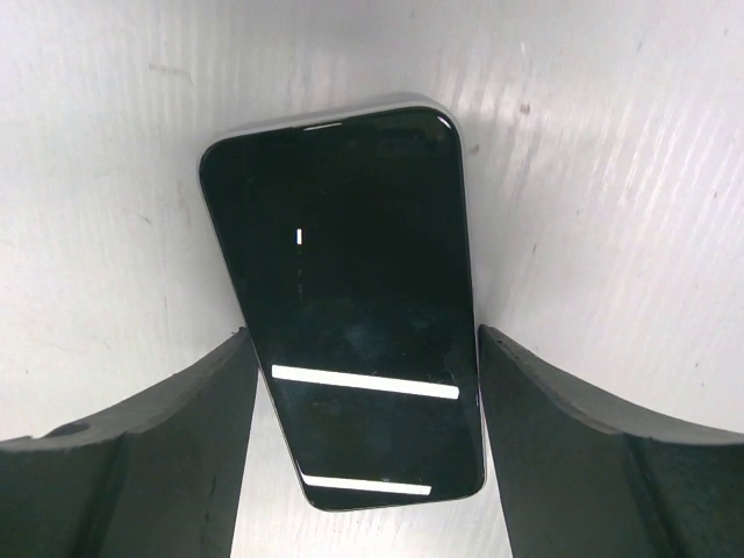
Q1. depth of the phone
Report lengths in millimeters. A rough figure will do. Digits only.
A1. 138

Q2. With the gripper opened to 50mm, will the phone fit between the fingers?
A2. No

